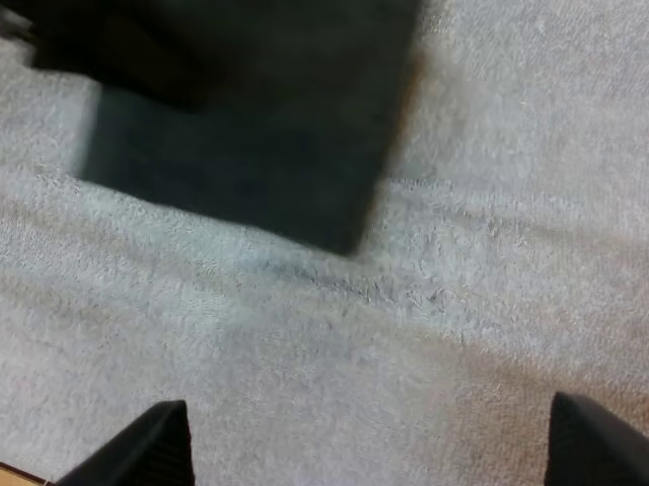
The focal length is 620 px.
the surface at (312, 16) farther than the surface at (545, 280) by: 46 mm
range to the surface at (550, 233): 291 mm
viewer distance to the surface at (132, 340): 313 mm
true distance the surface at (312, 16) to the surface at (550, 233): 168 mm
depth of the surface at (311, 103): 323 mm
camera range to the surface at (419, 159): 309 mm
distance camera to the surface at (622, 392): 272 mm
